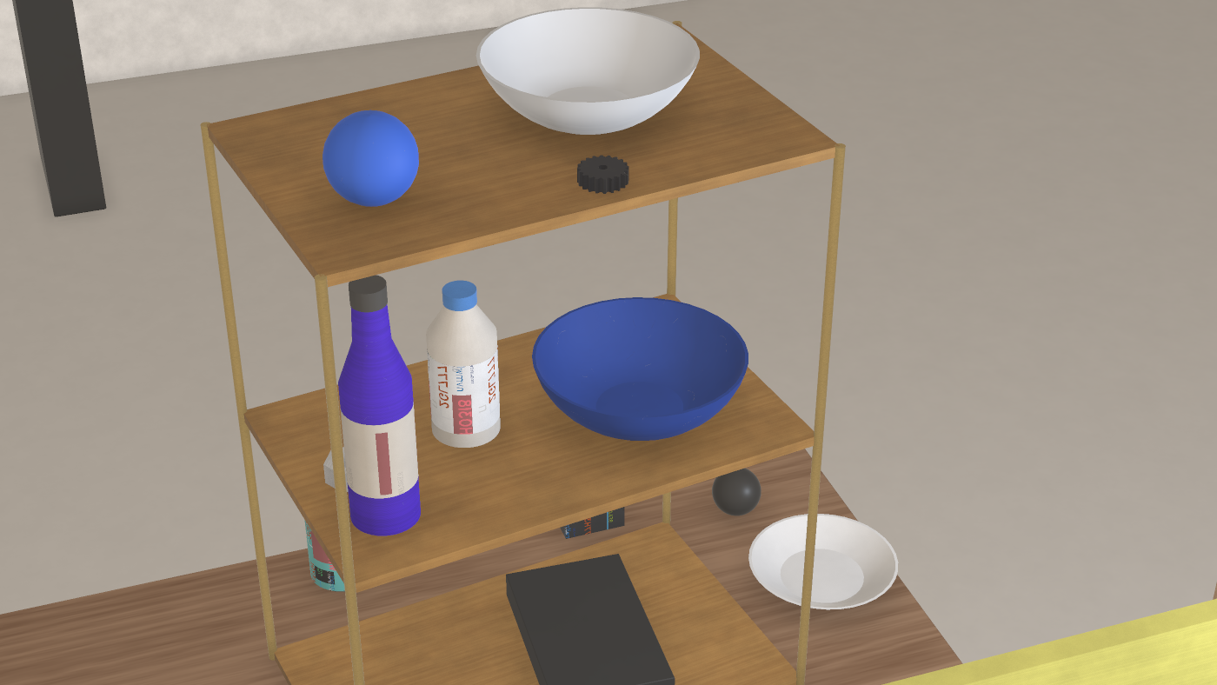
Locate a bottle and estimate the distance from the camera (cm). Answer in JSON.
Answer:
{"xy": [462, 370], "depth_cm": 168.9}

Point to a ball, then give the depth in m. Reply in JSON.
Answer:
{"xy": [736, 492], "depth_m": 2.107}

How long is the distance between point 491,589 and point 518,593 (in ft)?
0.192

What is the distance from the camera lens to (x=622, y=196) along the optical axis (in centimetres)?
151.8

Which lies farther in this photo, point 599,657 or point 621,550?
point 621,550

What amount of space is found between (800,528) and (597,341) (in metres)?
0.401

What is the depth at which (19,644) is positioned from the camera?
196.6cm

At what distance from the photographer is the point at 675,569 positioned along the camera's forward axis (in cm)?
204.9

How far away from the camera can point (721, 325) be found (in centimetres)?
179.8

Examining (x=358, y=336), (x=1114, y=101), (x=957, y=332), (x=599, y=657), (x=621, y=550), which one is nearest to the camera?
(x=358, y=336)

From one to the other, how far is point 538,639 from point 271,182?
0.599m

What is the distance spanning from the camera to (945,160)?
4.746 metres

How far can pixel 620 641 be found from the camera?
6.273ft

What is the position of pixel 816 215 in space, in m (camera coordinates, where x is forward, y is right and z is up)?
(4.519, 0.487, 0.298)

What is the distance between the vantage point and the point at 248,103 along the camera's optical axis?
16.428 feet

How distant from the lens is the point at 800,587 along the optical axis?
2035 mm

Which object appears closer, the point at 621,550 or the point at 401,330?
the point at 621,550

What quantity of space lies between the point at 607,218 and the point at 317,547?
2.571 m

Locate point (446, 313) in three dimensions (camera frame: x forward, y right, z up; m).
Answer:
(1.682, -0.141, 0.025)
